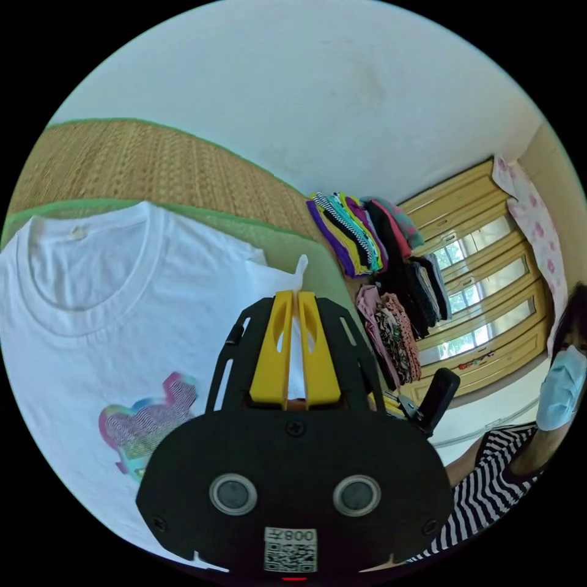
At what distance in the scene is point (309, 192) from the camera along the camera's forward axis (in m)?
0.68

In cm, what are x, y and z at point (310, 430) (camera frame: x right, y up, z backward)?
(0.5, -4.3, -4.6)

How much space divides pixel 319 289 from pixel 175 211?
13.86 inches

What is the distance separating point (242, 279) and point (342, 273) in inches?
18.15

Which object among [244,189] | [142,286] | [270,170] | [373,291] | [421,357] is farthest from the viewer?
[421,357]

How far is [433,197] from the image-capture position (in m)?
0.90

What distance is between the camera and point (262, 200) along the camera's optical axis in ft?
1.27

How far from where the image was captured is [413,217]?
40.54 inches

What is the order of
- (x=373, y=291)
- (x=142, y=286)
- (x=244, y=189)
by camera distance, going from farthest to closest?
(x=373, y=291)
(x=244, y=189)
(x=142, y=286)

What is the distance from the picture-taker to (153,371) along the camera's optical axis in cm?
11.7

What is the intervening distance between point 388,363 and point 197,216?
720 millimetres

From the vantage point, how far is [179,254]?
0.589ft

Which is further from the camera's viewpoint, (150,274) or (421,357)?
(421,357)

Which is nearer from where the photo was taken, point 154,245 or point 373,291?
point 154,245

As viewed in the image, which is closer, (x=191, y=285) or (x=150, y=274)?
(x=150, y=274)

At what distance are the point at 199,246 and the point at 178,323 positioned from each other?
0.359 ft

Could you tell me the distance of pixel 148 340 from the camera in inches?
4.89

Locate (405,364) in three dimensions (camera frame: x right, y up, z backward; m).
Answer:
(0.414, -0.254, -0.547)

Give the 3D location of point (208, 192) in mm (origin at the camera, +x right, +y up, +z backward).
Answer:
(-158, 189, -252)

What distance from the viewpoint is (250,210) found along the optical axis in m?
0.33

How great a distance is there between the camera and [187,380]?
0.14 metres

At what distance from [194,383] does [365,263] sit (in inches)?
23.17

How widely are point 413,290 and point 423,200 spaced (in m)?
0.79
